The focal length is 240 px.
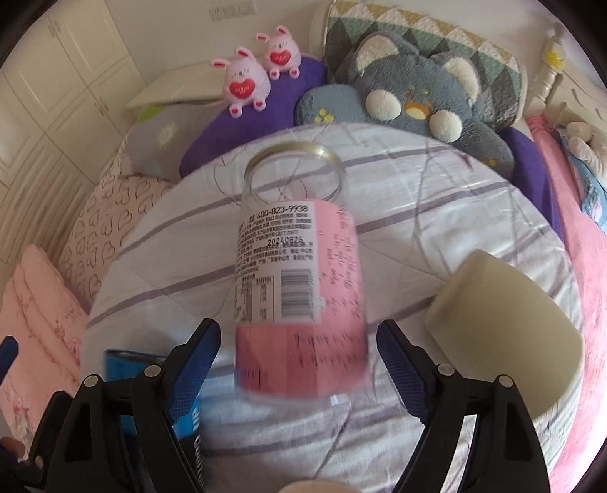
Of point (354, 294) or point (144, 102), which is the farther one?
point (144, 102)

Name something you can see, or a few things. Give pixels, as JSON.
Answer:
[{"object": "clear pink-label cup", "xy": [298, 290]}]

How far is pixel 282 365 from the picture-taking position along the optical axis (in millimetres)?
83

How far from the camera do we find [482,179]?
0.624ft

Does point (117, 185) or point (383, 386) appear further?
point (117, 185)

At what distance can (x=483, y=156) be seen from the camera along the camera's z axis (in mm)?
466

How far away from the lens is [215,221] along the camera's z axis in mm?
187

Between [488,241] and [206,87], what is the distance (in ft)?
3.647

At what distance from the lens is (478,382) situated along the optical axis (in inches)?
2.34

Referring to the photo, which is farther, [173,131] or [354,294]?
[173,131]

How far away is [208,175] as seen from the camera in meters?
0.212

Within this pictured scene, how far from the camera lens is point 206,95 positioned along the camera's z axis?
77.3cm

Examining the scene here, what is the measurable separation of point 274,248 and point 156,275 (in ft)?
0.432

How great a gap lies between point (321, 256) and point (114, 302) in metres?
0.197

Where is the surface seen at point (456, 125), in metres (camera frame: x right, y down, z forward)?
(0.410, -0.332, 0.480)

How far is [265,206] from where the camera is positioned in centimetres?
11.3

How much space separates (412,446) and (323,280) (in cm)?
13.8

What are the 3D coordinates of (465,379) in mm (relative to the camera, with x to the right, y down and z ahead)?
(59, 46, 60)
